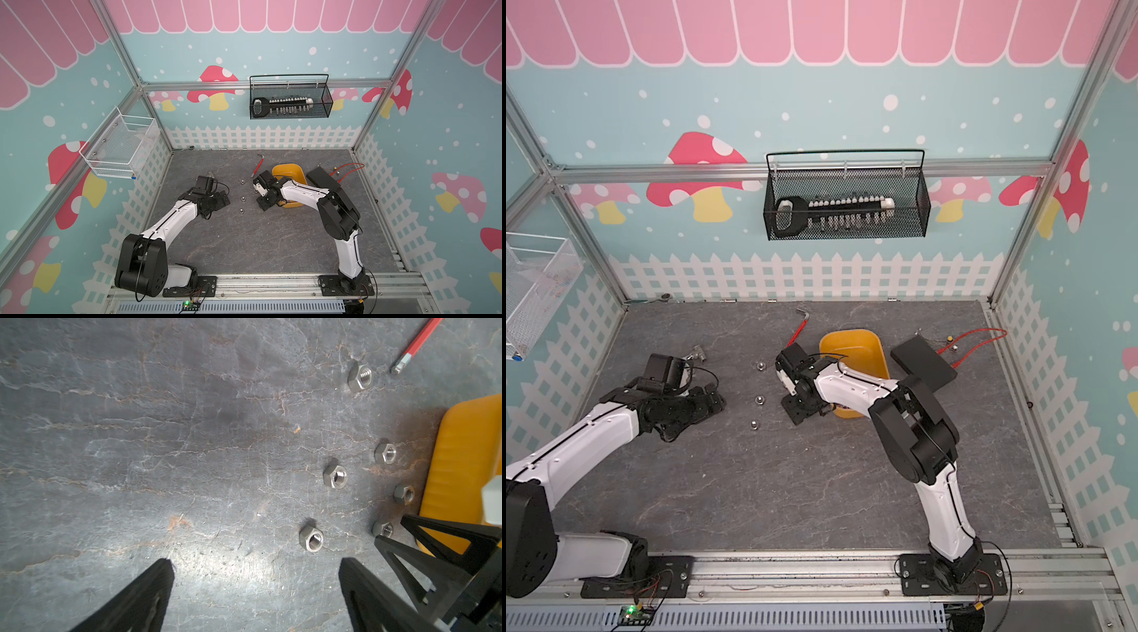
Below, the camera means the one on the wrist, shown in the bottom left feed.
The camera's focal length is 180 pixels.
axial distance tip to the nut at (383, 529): 0.109 m.
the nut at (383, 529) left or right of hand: Right.
